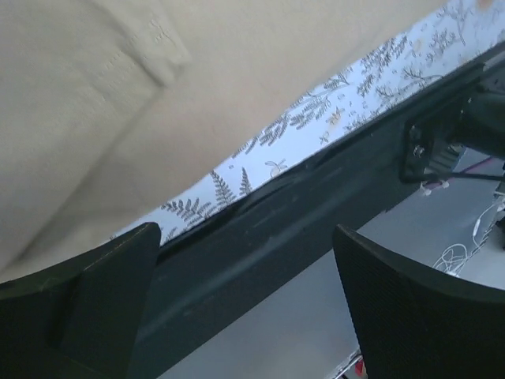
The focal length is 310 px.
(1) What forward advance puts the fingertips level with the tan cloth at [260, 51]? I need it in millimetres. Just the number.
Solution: 94
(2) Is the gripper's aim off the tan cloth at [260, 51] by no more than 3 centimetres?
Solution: no
